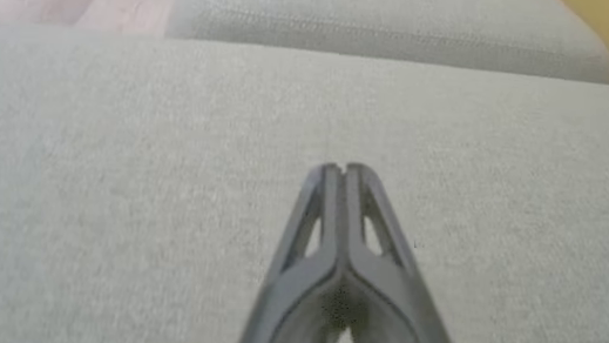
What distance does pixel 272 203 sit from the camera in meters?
0.289

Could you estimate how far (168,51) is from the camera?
17.12 inches

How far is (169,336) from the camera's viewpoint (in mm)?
226

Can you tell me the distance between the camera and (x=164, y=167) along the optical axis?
11.93 inches

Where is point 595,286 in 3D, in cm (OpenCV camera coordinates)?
(14.0, 5.5, 27.1)

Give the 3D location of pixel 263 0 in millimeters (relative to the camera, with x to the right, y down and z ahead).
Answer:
(-45, -191, 633)

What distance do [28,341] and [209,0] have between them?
0.492 metres

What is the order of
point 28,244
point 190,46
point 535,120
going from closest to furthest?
point 28,244, point 535,120, point 190,46

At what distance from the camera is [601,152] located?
0.371 metres

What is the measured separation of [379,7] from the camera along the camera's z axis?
2.140 feet

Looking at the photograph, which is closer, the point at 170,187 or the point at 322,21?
the point at 170,187

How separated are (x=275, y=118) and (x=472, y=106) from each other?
15.0 cm

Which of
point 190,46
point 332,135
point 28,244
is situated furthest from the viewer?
point 190,46

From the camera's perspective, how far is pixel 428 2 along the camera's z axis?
675mm

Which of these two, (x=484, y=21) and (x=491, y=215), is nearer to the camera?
(x=491, y=215)

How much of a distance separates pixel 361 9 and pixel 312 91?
289 mm

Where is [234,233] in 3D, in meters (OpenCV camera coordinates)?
(-0.032, 0.028, 0.270)

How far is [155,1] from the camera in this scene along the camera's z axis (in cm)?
144.2

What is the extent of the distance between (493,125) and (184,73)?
0.216 metres

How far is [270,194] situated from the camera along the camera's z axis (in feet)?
0.967

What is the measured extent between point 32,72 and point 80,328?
0.702 ft

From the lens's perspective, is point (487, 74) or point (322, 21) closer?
point (487, 74)

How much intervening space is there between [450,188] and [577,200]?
7.7cm
